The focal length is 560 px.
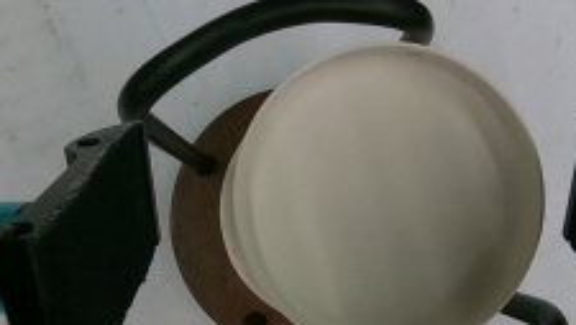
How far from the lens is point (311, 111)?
96mm

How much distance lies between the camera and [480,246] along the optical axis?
95 mm

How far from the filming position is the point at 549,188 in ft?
0.78

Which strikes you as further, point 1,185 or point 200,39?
point 1,185

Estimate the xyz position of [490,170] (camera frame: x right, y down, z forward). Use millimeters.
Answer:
(36, 1, 96)

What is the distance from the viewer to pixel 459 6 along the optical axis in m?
0.24

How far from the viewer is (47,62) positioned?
0.23 meters

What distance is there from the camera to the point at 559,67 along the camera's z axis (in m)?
0.24

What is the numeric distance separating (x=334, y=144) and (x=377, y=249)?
0.77 inches

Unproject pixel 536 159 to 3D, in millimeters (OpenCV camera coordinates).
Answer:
(43, 0, 94)

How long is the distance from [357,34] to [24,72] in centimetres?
13.8

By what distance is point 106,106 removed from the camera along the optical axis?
232 millimetres

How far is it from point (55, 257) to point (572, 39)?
0.24 metres

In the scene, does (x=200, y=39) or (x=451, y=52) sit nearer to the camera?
(x=200, y=39)

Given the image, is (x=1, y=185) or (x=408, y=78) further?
(x=1, y=185)

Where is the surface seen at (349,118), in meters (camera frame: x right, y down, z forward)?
(0.011, -0.007, 0.097)

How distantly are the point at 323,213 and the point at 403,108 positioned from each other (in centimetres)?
2.3

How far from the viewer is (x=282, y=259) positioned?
93 mm

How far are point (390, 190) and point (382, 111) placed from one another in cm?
1.4

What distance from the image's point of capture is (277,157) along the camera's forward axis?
9.5 centimetres
